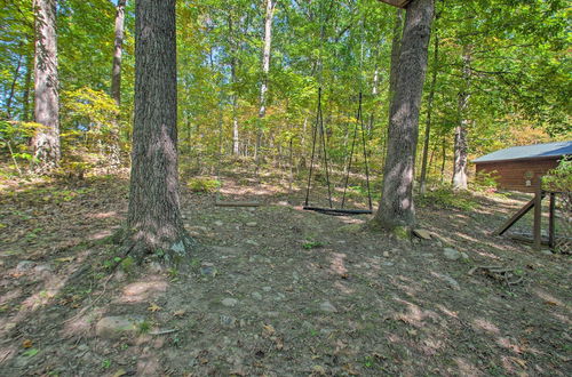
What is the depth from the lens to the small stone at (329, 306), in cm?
216.4
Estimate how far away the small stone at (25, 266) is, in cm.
227.1
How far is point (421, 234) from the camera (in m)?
3.650
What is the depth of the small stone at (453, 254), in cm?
341.8
